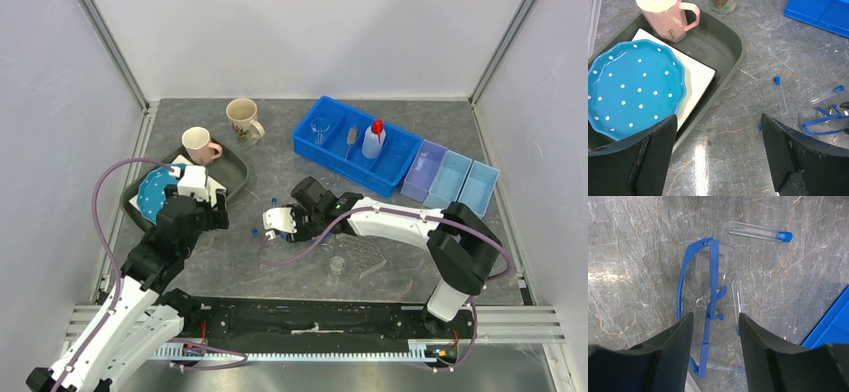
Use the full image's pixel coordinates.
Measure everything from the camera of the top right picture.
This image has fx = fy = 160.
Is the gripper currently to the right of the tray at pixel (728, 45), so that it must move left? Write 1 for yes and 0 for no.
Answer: 0
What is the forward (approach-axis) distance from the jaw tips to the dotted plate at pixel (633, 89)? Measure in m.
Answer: 0.130 m ahead.
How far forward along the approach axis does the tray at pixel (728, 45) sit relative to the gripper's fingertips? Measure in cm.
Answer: Roughly 25.3 cm ahead of the tips.
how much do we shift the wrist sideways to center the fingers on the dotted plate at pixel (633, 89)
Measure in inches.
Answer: About 6.7 in left, I think.
